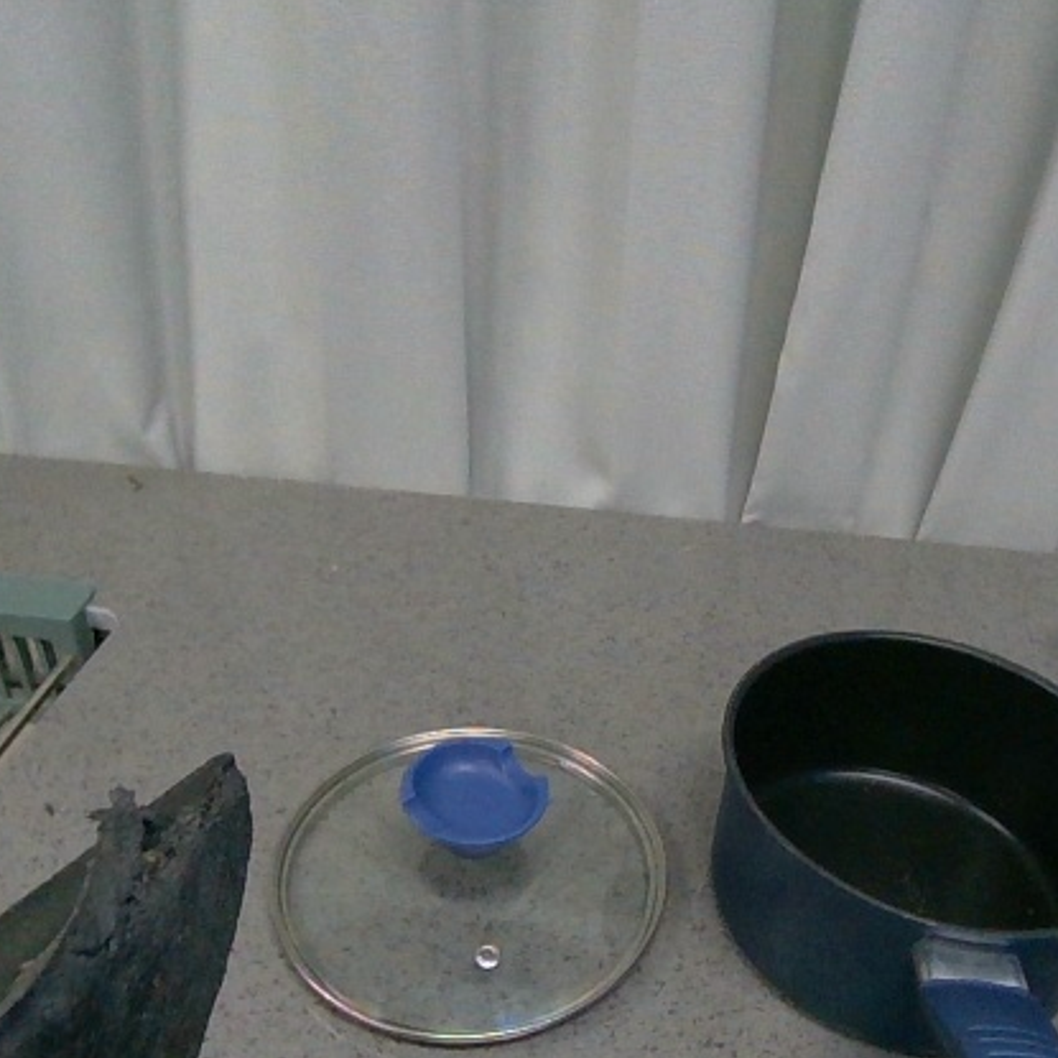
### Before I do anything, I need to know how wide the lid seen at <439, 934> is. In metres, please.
approx. 0.165 metres

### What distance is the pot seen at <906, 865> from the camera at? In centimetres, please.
approx. 45.9 centimetres

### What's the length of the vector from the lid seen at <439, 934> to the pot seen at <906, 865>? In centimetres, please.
approx. 21.1 centimetres

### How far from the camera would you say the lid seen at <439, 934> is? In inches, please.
approx. 16.4 inches

